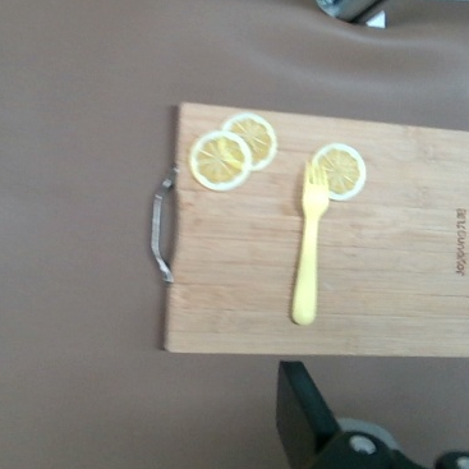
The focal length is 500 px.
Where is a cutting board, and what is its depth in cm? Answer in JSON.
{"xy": [399, 246], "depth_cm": 50.6}
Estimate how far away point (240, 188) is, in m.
0.48
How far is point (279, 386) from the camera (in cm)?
14.6
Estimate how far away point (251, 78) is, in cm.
50.5
